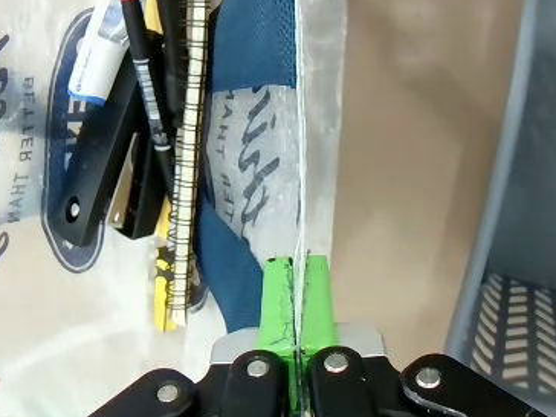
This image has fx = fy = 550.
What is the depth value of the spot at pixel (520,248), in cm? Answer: 30.7cm from the camera.
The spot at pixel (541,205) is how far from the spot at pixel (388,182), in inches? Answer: About 3.7in apart.
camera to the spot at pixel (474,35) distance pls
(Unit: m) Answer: Depth: 0.301m.
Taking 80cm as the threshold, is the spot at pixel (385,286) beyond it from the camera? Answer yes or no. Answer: No
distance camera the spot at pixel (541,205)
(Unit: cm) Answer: 30.0cm from the camera.
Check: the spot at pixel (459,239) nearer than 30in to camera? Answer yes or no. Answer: Yes
